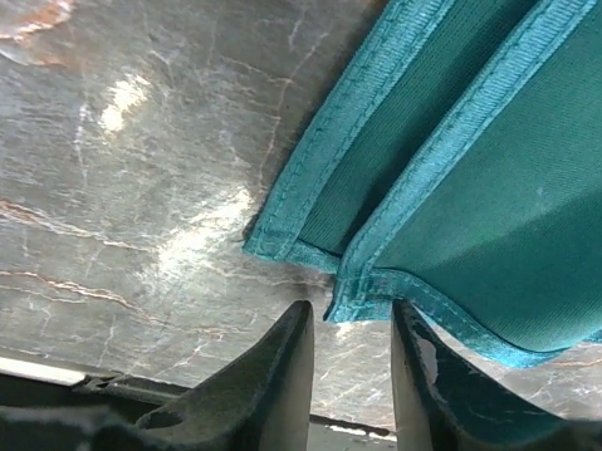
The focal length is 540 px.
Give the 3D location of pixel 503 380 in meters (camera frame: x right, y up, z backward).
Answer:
(0.087, -0.067, -0.225)

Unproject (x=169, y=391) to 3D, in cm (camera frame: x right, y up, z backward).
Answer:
(-4.7, -6.0, -20.1)

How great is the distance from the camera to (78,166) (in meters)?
0.10

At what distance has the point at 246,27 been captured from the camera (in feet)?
0.27

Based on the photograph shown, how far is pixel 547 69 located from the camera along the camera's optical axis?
9.0 centimetres

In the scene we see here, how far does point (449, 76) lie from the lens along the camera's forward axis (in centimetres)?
9.1

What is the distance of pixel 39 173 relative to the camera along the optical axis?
0.10 m

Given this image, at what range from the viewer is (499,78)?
3.55 inches

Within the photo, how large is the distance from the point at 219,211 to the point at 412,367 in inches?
2.04

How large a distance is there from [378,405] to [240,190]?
157 millimetres

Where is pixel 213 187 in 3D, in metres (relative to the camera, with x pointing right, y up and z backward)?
(-0.017, 0.007, -0.111)

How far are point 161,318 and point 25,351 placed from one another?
43 millimetres

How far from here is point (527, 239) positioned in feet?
0.44

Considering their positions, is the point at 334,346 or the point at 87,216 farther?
the point at 334,346

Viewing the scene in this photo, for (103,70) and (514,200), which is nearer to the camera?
(103,70)

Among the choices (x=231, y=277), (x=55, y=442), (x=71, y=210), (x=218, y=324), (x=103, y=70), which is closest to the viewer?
(x=55, y=442)

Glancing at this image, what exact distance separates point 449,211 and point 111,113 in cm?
7.2

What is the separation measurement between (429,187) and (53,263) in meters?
0.09

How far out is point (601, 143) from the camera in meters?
0.11

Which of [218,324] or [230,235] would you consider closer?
[230,235]

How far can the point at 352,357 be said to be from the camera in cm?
18.9

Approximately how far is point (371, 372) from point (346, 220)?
101 mm

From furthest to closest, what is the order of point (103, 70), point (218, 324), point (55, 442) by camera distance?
point (218, 324) > point (103, 70) > point (55, 442)
